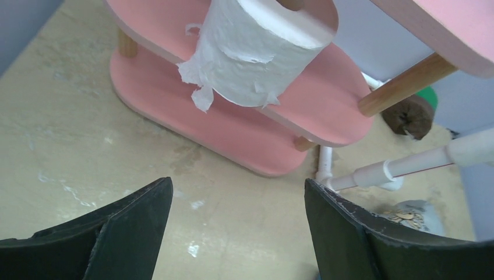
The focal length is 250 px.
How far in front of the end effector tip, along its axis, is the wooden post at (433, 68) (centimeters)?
To be level with the wooden post at (433, 68), the gripper must still advance 15.9 centimetres.
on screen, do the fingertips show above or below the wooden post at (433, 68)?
In the image, the fingertips are below the wooden post at (433, 68).
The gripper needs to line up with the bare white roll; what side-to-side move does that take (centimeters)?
In the left-right direction, the bare white roll is displaced from the claw by 1.6 centimetres right.
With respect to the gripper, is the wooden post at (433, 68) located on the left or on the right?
With respect to the fingers, the wooden post at (433, 68) is located on the right.
